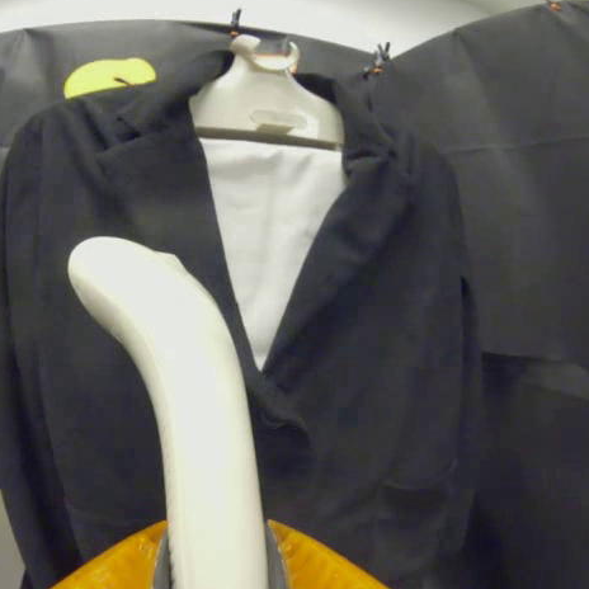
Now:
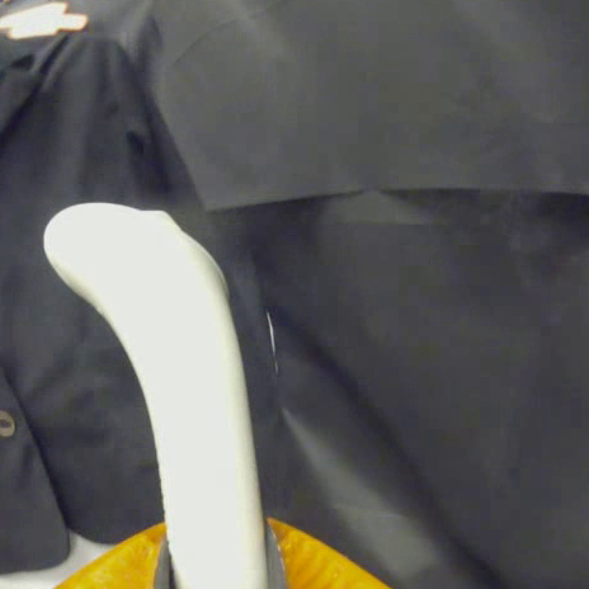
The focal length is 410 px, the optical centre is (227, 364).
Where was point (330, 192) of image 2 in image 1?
[541, 356]
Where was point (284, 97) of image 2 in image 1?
[525, 255]
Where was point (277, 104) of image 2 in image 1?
[515, 259]
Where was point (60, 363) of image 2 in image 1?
[364, 494]
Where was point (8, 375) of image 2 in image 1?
[311, 498]
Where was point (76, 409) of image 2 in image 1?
[354, 537]
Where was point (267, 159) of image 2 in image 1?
[490, 307]
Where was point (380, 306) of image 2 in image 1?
[549, 461]
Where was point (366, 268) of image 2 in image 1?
[550, 427]
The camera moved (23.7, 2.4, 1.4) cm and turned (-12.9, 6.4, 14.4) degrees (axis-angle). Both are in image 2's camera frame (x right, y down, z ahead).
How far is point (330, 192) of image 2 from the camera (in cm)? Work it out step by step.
In image 1: (541, 356)
Lens distortion: too large to triangulate
Depth by eye: about 45.3 cm
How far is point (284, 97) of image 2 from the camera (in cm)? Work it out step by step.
In image 1: (525, 255)
Lens distortion: too large to triangulate
Depth by eye: about 41.9 cm
